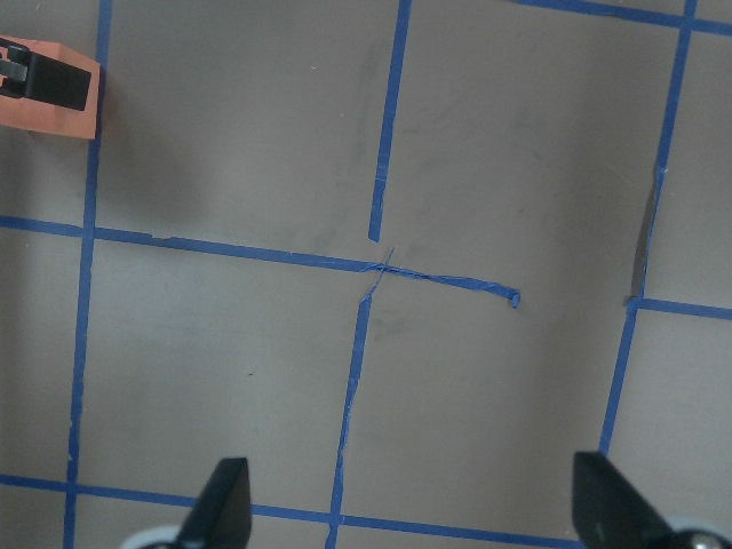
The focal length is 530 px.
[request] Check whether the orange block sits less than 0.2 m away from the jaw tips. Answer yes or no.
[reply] no
